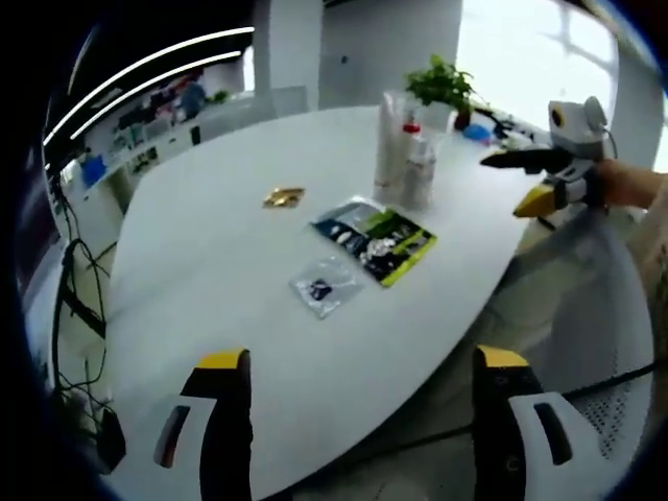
**Tell me which of the surface at (425, 242) and the surface at (470, 341) is more distant from the lens.**
I think the surface at (425, 242).

**Which one is more in the foreground, the surface at (535, 271) or the surface at (296, 135)?**
The surface at (535, 271) is closest.

**What's nearer the camera in this picture, the surface at (269, 173) or the surface at (446, 126)?**
The surface at (269, 173), by the look of it.

**If I'm looking through this camera, how far away is the surface at (439, 156)?**
Roughly 56.6cm from the viewpoint.

**Now find how far the surface at (296, 135) is from the surface at (535, 271).**
About 77.2cm apart.

**How far would I have to move to get from the surface at (425, 242) to the surface at (269, 173) in a straight line?**
That's roughly 36.7cm.

